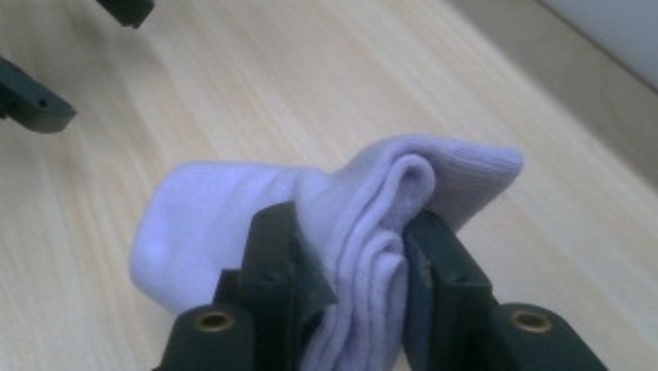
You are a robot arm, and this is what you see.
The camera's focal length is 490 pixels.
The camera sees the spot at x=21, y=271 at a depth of 18 cm.
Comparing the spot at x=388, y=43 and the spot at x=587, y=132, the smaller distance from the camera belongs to the spot at x=587, y=132.
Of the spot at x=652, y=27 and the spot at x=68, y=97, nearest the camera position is the spot at x=652, y=27.
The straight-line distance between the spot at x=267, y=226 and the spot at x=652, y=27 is 16 cm.
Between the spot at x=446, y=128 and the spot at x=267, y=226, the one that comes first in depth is the spot at x=267, y=226.
